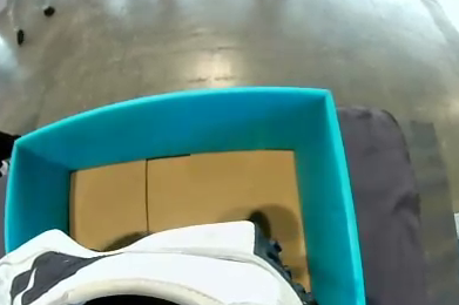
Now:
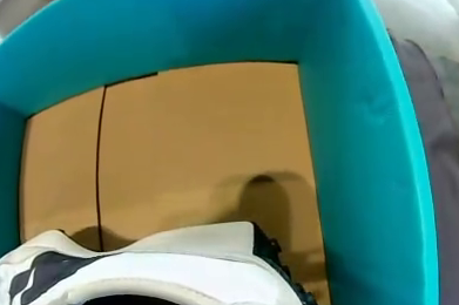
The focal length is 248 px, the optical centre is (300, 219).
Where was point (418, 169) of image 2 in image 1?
[354, 254]
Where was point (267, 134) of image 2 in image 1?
[272, 207]
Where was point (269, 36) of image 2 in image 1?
[273, 136]
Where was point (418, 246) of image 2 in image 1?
[354, 292]
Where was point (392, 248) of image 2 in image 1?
[344, 290]
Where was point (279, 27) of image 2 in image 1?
[281, 131]
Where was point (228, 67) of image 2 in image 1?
[243, 153]
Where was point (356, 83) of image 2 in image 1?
[328, 194]
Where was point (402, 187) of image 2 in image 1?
[347, 261]
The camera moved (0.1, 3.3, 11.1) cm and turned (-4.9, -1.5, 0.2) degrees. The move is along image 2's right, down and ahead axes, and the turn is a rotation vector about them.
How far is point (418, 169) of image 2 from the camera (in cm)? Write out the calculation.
In image 1: (354, 254)
Lens distortion: too large to triangulate
Depth ≈ 9.5 cm
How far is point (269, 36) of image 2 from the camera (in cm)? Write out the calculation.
In image 1: (273, 136)
Lens distortion: too large to triangulate
Depth ≈ 17.4 cm
